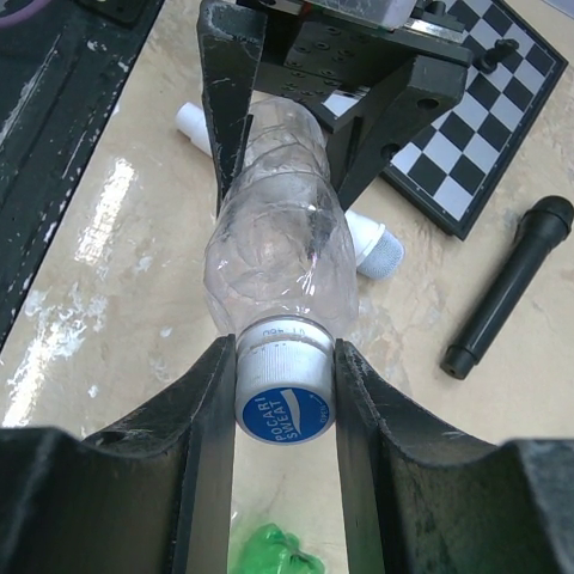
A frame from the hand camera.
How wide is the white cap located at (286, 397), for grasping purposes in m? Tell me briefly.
That'd be about 0.022 meters.
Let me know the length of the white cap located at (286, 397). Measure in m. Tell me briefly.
I'd say 0.037 meters.
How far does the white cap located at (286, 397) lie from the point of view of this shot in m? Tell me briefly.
It's 0.126 meters away.
